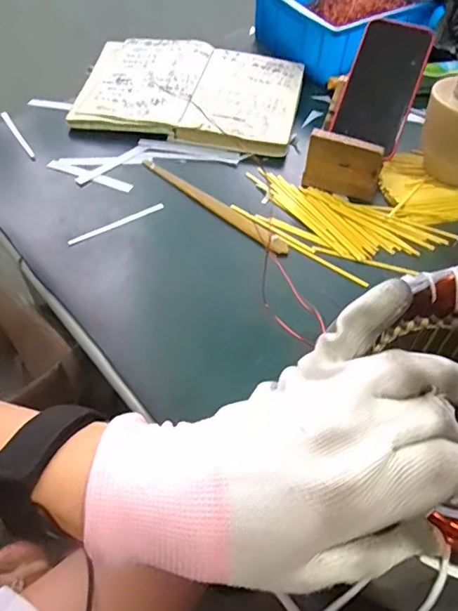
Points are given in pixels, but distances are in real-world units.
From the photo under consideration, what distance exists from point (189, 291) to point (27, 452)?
0.314 meters

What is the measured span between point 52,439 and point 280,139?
0.488 m

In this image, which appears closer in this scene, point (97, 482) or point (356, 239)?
point (97, 482)

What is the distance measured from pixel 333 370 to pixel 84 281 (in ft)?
1.108

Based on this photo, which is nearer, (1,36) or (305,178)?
(305,178)

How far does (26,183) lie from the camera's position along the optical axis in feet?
1.823

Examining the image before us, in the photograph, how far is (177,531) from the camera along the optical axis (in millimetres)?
177

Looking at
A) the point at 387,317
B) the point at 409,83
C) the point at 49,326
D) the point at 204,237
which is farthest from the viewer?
the point at 49,326

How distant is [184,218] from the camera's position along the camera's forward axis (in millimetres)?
525

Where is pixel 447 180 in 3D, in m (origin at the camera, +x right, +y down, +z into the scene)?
(0.250, -0.144, 0.560)

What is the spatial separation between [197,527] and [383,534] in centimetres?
7.1

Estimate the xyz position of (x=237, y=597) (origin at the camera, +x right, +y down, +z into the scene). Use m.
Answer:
(0.017, 0.550, 0.921)

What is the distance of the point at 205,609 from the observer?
0.911 m

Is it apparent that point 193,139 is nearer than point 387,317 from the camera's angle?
No

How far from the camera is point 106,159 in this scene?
23.00 inches

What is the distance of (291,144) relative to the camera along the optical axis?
2.043ft

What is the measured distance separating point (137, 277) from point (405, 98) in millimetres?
371

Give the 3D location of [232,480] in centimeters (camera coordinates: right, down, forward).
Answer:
(0.1, 6.4, 18.0)

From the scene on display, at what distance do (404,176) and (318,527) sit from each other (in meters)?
0.501

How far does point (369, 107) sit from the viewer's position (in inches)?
22.61

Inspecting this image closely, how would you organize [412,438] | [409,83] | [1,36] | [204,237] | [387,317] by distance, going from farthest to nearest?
1. [1,36]
2. [409,83]
3. [204,237]
4. [387,317]
5. [412,438]

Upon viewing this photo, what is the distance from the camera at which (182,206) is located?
53.6 cm

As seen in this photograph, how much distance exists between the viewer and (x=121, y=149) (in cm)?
59.7
